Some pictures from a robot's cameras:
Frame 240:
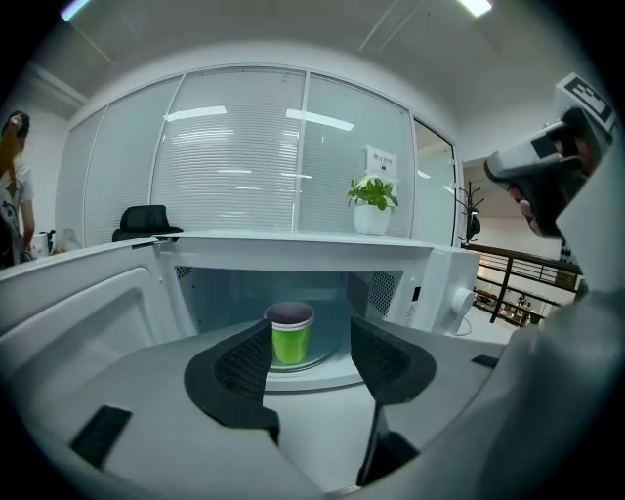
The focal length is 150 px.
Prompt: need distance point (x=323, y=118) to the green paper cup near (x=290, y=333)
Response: 54.5 inches

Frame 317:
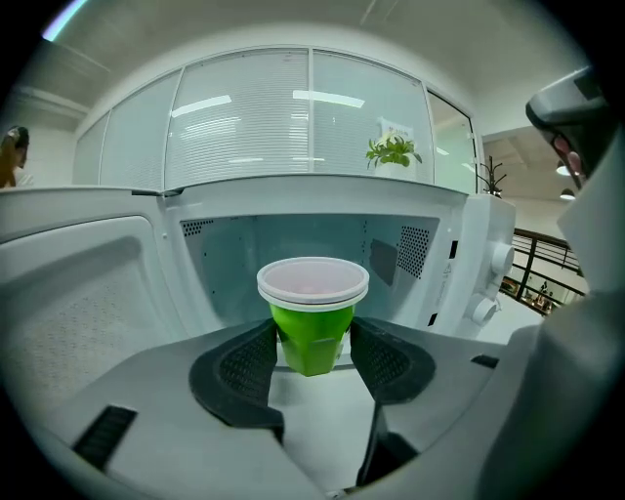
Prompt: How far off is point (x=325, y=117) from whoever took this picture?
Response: 33.3 inches

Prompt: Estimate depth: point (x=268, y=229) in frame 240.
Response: 39.2 inches

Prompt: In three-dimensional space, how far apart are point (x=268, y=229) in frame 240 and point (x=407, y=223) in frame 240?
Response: 50.0 inches

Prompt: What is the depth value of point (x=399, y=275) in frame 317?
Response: 8.2 inches

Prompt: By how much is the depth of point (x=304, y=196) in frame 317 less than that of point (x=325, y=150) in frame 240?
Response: 34.3 inches

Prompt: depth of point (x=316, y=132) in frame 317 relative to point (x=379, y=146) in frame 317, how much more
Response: 23.7 inches

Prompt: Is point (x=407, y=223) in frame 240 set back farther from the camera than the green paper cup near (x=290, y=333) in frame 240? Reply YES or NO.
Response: YES

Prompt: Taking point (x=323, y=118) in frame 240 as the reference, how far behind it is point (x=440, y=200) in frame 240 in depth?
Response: 19.6 inches

